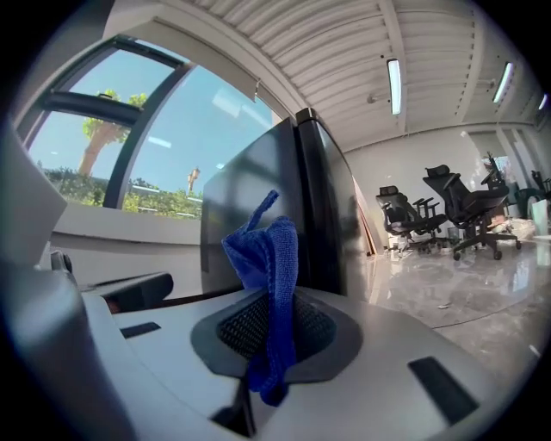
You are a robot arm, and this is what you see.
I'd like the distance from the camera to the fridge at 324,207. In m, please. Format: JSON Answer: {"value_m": 0.137}
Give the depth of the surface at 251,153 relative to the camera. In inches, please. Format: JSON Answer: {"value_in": 9.0}
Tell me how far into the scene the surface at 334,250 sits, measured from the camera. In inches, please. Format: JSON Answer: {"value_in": 5.0}
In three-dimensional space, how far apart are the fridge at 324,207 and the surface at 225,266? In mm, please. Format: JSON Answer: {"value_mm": 221}
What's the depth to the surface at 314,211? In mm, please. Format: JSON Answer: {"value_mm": 142}
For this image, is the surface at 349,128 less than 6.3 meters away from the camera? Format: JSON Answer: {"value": true}
